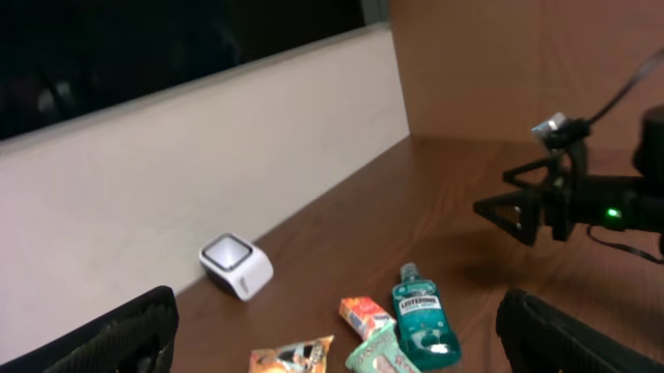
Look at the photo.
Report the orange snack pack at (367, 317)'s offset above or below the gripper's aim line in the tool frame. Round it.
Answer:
Move 0.31 m down.
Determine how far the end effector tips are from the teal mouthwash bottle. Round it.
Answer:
About 0.39 m from the teal mouthwash bottle.
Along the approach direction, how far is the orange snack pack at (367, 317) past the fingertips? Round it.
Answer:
Approximately 0.28 m.
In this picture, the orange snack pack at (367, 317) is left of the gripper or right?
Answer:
Going by the photo, right.
